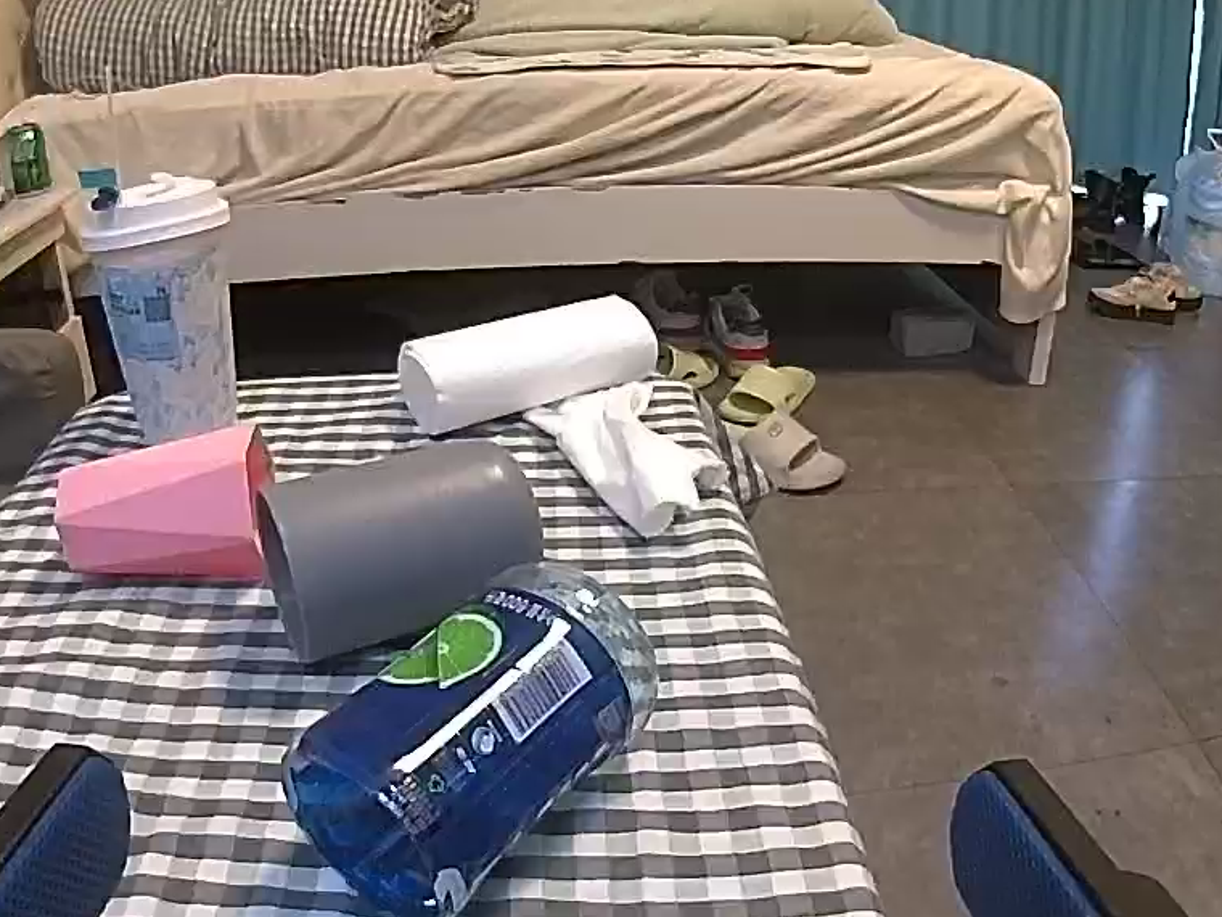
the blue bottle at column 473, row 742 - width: 6.3 cm
